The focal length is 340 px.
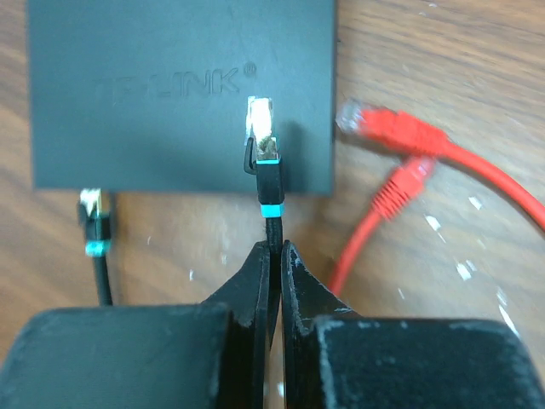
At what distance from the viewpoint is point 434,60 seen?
0.148 m

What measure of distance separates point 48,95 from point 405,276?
0.200 m

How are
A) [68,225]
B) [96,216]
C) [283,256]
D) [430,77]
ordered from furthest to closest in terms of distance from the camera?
[68,225] → [96,216] → [430,77] → [283,256]

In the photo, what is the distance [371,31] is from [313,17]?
3.4 centimetres

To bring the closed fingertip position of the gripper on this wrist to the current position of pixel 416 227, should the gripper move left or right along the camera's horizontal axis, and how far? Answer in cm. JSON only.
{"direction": "right", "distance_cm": 6.5}

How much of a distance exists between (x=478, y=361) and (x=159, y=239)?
17.9 centimetres

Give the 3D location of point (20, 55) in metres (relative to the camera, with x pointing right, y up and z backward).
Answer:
(-0.159, 0.095, -0.204)

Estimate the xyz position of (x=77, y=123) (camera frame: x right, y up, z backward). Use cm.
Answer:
(-10.2, 4.4, -16.7)

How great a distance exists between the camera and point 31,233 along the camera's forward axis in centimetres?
21.1

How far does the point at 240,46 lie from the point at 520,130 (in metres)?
0.126

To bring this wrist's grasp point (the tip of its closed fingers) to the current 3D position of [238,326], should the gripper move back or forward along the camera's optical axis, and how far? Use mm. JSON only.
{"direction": "back", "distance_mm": 108}

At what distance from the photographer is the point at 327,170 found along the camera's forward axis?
0.138m

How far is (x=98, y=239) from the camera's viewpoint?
0.180 m

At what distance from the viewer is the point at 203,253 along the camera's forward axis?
0.182 m

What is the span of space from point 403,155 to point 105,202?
0.515ft

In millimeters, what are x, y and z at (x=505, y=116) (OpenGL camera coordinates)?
(97, 40, -143)

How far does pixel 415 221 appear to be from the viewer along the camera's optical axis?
15.5 cm

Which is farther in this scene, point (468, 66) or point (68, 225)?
point (68, 225)

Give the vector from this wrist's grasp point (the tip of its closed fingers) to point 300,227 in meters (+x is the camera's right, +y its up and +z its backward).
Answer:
(0.012, 0.009, -0.019)

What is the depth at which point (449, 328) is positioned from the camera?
1.28 inches

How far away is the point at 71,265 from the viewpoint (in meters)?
0.205

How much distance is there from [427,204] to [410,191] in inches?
0.55

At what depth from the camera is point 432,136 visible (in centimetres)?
13.7

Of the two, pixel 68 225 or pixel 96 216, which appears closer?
pixel 96 216

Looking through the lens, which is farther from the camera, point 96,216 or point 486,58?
point 96,216

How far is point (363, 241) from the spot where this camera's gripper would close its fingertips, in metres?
0.043

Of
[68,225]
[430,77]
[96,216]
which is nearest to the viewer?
[430,77]
